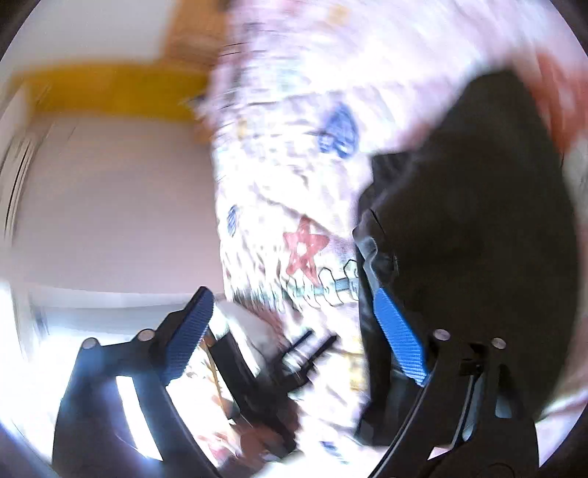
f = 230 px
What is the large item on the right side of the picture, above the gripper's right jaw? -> It is a dark, crumpled piece of fabric, possibly a garment.
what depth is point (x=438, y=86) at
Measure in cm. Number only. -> 24.1
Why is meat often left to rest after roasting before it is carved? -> Resting lets the juices settle back through the meat, so less runs out when it is cut.
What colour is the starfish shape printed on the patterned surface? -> Red or coral pink
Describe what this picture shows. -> A black gripper is reaching over a dark piece of cloth lying on a pale surface printed with sea-themed designs, with a blurred room at the left.
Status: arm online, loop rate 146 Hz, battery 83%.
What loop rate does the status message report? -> 146 Hz
